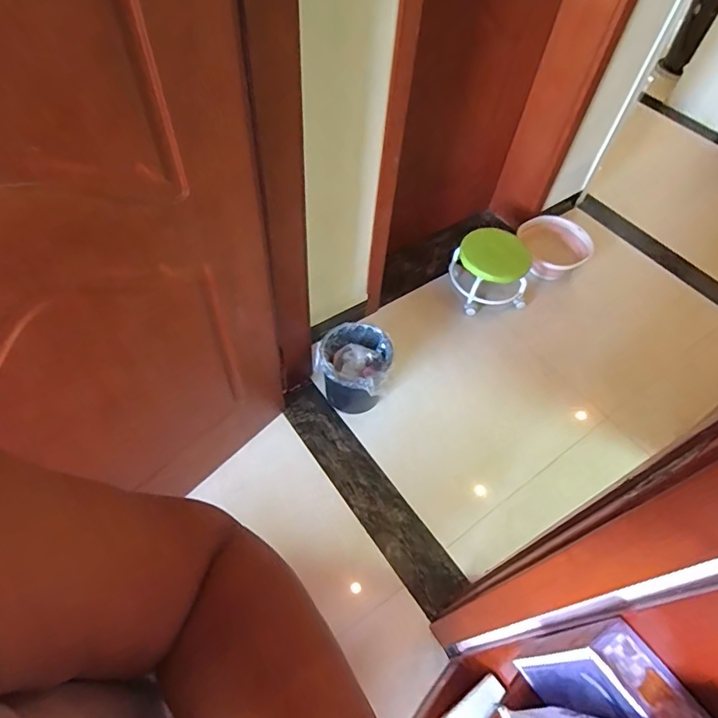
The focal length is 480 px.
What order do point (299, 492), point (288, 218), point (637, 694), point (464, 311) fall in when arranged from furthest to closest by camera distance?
point (464, 311), point (299, 492), point (288, 218), point (637, 694)

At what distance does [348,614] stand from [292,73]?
1.251m

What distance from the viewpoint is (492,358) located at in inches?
67.89

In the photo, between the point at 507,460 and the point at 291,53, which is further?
the point at 507,460

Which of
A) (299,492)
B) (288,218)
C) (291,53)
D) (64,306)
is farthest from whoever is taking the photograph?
(299,492)

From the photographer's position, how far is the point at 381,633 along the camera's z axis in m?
1.214

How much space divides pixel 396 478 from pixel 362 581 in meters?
0.298

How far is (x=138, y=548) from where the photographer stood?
0.218 m

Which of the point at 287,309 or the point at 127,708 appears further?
the point at 287,309

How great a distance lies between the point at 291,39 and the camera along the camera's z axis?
81.6 cm

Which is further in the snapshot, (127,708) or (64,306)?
(64,306)

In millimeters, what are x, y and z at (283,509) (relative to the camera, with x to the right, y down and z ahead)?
(-217, 433, 1364)

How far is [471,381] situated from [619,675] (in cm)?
122.5

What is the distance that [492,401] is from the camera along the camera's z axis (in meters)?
1.640

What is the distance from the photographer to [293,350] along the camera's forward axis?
4.604 ft

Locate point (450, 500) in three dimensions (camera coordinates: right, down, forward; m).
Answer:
(0.271, 0.419, 1.407)

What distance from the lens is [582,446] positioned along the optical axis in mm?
1541

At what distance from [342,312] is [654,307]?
1.160 metres

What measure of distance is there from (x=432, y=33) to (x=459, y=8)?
0.103 meters

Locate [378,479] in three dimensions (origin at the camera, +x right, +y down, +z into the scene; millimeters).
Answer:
(57, 354, 1393)

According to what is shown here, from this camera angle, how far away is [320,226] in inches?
56.17

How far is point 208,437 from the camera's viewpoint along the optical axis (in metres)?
1.214

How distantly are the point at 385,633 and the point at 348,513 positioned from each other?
0.310 metres
